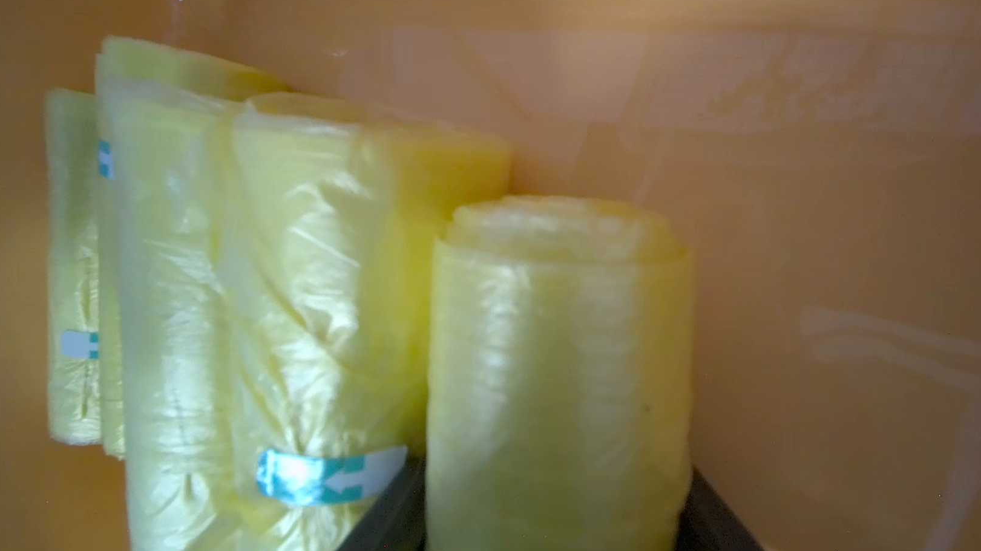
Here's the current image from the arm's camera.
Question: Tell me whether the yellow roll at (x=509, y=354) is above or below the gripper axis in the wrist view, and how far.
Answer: 4.6 cm up.

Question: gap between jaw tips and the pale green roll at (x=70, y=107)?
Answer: 20.0 cm.

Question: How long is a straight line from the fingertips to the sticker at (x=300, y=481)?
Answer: 5.0 cm.

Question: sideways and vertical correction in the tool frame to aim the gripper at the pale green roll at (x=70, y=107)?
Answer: 16.9 cm to the left, then 6.4 cm up.

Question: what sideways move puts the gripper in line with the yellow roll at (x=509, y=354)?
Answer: 0.5 cm to the left.

